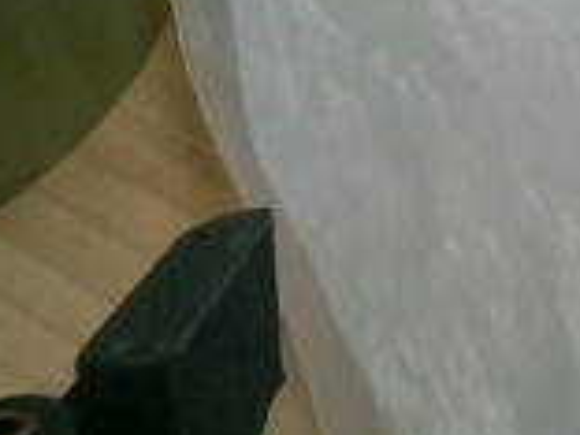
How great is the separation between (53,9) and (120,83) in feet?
0.09

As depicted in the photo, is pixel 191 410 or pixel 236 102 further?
pixel 236 102

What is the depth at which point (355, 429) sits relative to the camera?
0.415ft

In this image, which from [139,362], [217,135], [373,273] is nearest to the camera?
[139,362]

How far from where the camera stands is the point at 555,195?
14.3 cm

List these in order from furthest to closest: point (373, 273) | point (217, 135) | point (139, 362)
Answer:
point (217, 135) → point (373, 273) → point (139, 362)

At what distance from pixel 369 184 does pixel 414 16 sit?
4.3cm

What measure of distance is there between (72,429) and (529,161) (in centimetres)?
10.4

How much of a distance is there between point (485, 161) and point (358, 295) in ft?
0.12

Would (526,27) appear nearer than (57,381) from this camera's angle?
No

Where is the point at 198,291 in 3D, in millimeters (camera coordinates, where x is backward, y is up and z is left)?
(-82, -7, 8)

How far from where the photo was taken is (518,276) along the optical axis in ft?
0.44

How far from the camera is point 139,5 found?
0.17 m

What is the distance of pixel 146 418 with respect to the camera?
0.233 feet

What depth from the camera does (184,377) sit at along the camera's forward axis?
0.234 feet

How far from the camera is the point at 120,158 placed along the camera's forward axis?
0.17 metres

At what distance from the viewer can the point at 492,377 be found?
12.6cm

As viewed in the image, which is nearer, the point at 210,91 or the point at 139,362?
the point at 139,362

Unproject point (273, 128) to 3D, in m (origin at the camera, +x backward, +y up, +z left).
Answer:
(-0.160, 0.017, 0.002)

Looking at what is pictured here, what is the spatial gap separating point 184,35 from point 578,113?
0.276ft

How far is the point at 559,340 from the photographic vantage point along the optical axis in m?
0.13

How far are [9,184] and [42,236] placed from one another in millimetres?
12

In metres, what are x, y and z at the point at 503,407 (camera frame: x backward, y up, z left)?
(-0.123, -0.030, -0.034)
